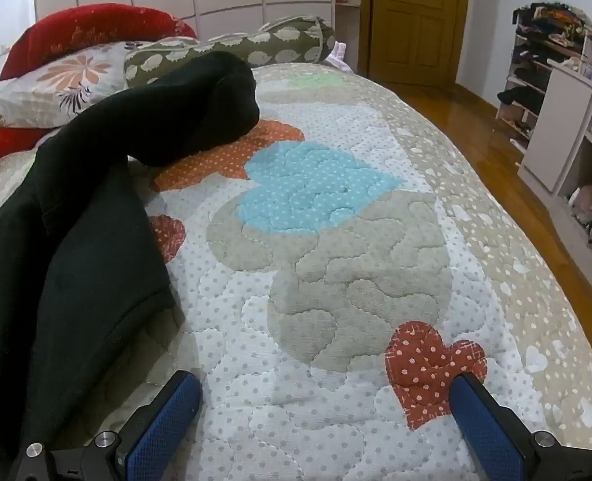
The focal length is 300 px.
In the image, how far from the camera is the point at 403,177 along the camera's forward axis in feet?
0.57

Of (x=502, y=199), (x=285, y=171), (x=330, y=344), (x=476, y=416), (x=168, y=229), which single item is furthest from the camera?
(x=502, y=199)

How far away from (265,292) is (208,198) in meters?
0.08

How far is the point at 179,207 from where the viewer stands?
17.0 cm

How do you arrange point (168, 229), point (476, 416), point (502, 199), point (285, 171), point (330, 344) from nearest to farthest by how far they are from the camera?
point (476, 416) < point (330, 344) < point (168, 229) < point (285, 171) < point (502, 199)

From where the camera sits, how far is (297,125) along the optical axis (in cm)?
22.9

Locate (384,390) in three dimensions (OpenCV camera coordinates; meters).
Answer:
(0.031, 0.052, 0.090)

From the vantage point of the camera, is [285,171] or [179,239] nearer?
[179,239]

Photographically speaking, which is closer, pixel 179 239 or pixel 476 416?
pixel 476 416

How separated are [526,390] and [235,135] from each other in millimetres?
238

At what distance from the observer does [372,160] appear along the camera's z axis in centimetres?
18.8

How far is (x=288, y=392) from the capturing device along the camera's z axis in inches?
3.65

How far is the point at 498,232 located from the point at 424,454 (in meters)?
0.14

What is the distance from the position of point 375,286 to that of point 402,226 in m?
0.04

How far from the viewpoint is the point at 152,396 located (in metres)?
0.09

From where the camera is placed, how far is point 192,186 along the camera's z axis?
0.602ft

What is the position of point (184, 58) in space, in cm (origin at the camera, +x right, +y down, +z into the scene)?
(-21.4, -35.3, 46.0)

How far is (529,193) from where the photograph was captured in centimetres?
112.9

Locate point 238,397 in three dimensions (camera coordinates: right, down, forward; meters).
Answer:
(-0.021, 0.054, 0.092)

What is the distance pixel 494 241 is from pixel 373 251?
0.266ft

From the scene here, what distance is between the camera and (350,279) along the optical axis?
0.12 m

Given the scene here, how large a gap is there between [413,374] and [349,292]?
4.2 centimetres

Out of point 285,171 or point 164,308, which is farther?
point 285,171
